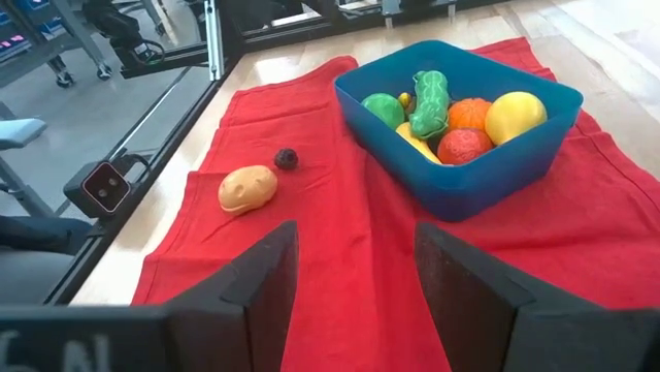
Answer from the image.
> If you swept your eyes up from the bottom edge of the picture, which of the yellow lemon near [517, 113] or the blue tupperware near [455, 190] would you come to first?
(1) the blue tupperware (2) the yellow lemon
(1) the blue tupperware
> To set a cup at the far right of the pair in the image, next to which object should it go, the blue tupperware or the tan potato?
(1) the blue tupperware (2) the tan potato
(1) the blue tupperware
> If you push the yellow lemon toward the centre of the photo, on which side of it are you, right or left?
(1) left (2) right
(2) right
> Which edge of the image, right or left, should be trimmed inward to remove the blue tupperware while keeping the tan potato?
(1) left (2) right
(2) right
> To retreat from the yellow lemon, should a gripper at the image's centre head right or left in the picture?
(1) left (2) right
(1) left
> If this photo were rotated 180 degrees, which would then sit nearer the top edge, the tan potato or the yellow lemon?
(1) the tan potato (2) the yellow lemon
(1) the tan potato
